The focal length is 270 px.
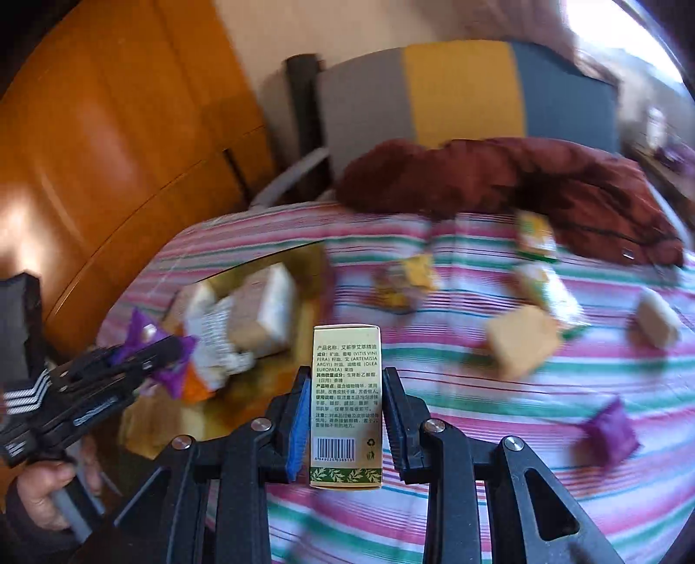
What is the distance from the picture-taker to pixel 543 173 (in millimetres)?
277

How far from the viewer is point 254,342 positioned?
263mm

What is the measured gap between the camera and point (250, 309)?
0.266 m

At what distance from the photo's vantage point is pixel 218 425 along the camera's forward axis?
0.245m

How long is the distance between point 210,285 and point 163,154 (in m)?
0.879

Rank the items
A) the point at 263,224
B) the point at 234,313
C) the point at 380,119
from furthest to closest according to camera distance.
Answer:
the point at 380,119 → the point at 263,224 → the point at 234,313

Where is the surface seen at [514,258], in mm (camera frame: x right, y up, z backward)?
(210, 58, -283)

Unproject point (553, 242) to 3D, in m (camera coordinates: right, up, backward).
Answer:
(0.271, 0.081, -0.265)

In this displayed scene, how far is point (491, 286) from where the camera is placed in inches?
10.47

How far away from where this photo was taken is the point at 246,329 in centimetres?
25.4

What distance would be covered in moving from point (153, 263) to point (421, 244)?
80.1 cm

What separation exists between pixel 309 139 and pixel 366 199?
840 millimetres

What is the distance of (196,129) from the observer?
86.1cm

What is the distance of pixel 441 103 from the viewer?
25.25 inches

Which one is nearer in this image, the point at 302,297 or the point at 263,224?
the point at 302,297

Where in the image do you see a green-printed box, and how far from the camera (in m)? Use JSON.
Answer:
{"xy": [346, 406], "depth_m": 0.103}

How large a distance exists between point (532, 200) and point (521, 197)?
0.79 inches

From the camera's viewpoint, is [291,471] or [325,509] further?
[325,509]
